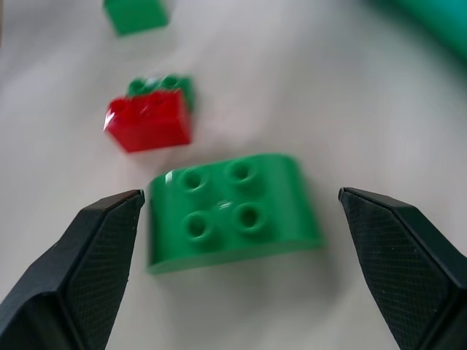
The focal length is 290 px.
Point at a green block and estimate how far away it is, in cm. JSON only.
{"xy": [241, 208], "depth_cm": 8.9}
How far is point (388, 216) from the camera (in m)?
0.073
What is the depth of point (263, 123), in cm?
13.1
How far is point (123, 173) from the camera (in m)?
0.131
